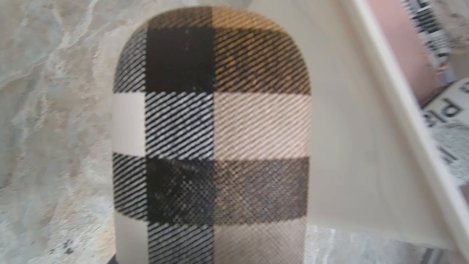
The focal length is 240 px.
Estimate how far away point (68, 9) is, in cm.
26.1
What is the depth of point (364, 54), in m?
0.19
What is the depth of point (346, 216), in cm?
24.5
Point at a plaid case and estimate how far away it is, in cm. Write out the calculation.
Location: (213, 84)
Opposite edges: (113, 167), (308, 167)
Apparent span = 308 - 113 = 195 px
Physical span: about 5.2 cm
Depth = focal length * physical span / apparent span = 240 * 5.2 / 195 = 6.4 cm
